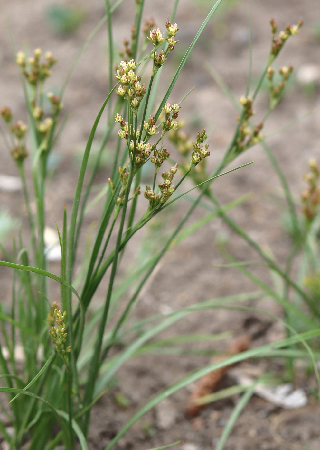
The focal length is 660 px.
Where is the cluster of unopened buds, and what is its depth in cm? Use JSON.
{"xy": [58, 330], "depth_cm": 22.6}
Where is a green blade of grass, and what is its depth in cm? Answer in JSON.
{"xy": [79, 190], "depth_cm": 24.3}
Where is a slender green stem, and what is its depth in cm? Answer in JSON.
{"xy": [108, 297], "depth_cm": 25.0}
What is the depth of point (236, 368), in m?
0.373
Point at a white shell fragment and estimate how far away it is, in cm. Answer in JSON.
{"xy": [272, 390], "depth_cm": 35.3}
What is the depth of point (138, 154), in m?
0.220
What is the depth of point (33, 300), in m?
0.297
